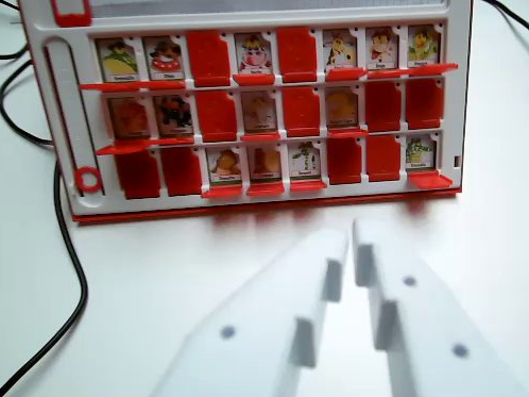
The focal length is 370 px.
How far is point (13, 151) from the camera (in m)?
0.327
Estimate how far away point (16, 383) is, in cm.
23.0
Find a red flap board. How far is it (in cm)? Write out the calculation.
Location: (216, 106)
Edge pixels: (214, 90), (218, 141)
Span in the image = sqrt((218 - 214)^2 + (141 - 90)^2) = 51 px
True span ≈ 3.7 cm
Depth = focal length * true span / span in the image = 370 * 3.7 / 51 = 26.8 cm
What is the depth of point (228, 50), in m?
0.264
